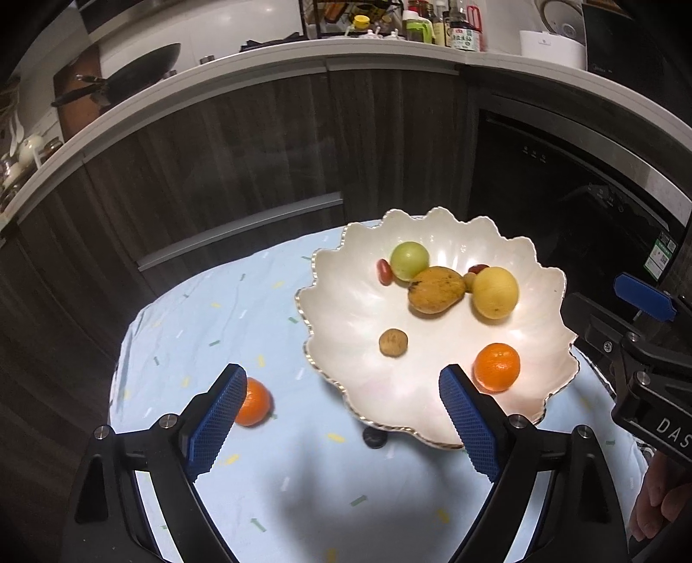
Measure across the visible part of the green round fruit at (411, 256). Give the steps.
True size ≈ 4.8 cm
Opposite edges: (392, 272), (424, 247)
Apparent size = √((424 - 392)² + (272 - 247)²) = 41 px
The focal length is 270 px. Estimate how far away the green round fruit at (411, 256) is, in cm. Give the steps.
Depth = focal length · true size / apparent size = 270 · 4.8 / 41 = 31.6 cm
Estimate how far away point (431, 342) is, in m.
0.264
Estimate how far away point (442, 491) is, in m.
0.166
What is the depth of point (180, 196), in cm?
50.3
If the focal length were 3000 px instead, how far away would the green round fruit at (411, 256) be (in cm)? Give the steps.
Depth = focal length · true size / apparent size = 3000 · 4.8 / 41 = 351.2 cm
